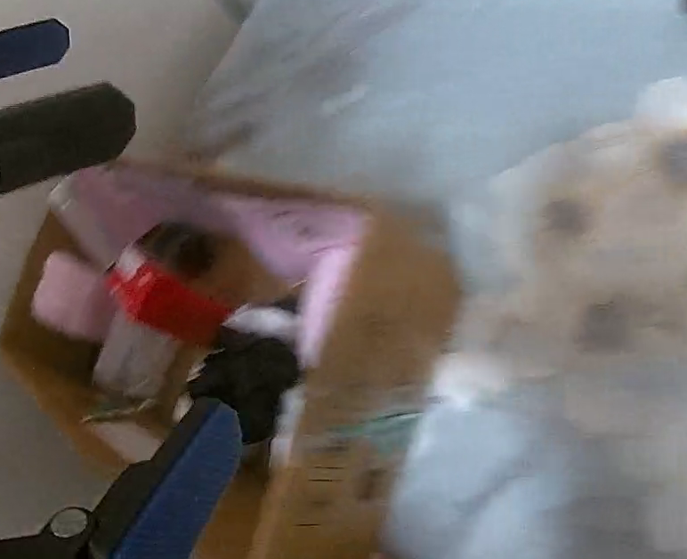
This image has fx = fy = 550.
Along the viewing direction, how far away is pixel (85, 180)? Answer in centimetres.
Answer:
Roughly 40.1 centimetres.
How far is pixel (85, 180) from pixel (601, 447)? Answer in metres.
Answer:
I get 0.402 metres.
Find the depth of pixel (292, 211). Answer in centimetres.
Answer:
Around 27.4 centimetres.
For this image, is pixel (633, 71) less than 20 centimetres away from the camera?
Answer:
No.
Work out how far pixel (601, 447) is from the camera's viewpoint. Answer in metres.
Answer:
Depth: 0.237 metres.
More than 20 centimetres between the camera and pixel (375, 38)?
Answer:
Yes.
